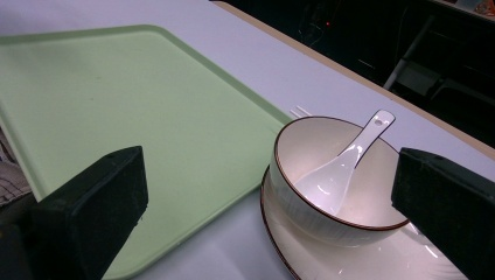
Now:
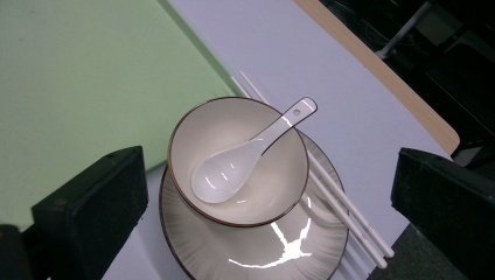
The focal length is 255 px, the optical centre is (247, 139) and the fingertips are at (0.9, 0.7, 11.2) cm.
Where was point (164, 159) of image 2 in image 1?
[253, 186]
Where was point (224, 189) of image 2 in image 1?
[327, 205]
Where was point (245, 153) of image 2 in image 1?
[339, 167]
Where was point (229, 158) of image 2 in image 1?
[323, 175]
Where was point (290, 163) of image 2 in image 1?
[379, 178]
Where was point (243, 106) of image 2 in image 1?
[322, 125]
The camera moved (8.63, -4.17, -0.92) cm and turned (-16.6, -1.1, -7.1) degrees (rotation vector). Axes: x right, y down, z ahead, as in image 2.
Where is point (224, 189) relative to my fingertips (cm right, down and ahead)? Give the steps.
In image 1: (327, 205)
Lens distortion: small
Without the rotation = (327, 205) rotated by (16.6, 1.1, 7.1) degrees = (325, 139)
Disparity in x = 325 - 224 = 101 px
Pixels from centre = 325 - 247 = 78 px
Depth = (focal length * move right - pixels from centre * move ahead) / disparity = (255 * 8.63 - 78 * (-0.92)) / 101 = (2200.65 - (-71.76)) / 101 = 2272.41 / 101 = 22.5 cm
Right of the camera = (x - centre x) * depth / focal length = (224 - 247) * 22.5 / 255 = -2.0 cm
Down from the camera = (y - centre y) * depth / focal length = (189 - 139) * 22.5 / 255 = 4.4 cm
From the fingertips = (right, down, depth) - fingertips = (-2.0, 4.4, 22.5) - (0.9, 0.7, 11.2) = (-2.9, 3.7, 11.3) cm
Between the fingers? no
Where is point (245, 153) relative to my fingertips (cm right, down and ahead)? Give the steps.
In image 1: (339, 167)
Lens distortion: small
Without the rotation = (339, 167) rotated by (16.6, 1.1, 7.1) degrees = (345, 104)
Disparity in x = 345 - 245 = 100 px
Pixels from centre = 345 - 247 = 98 px
Depth = (focal length * move right - pixels from centre * move ahead) / disparity = (255 * 8.63 - 98 * (-0.92)) / 100 = (2200.65 - (-90.16)) / 100 = 2290.81 / 100 = 22.9 cm
Right of the camera = (x - centre x) * depth / focal length = (245 - 247) * 22.9 / 255 = -0.2 cm
Down from the camera = (y - centre y) * depth / focal length = (153 - 139) * 22.9 / 255 = 1.3 cm
From the fingertips = (right, down, depth) - fingertips = (-0.2, 1.3, 22.9) - (0.9, 0.7, 11.2) = (-1.1, 0.6, 11.7) cm
Between the fingers? no
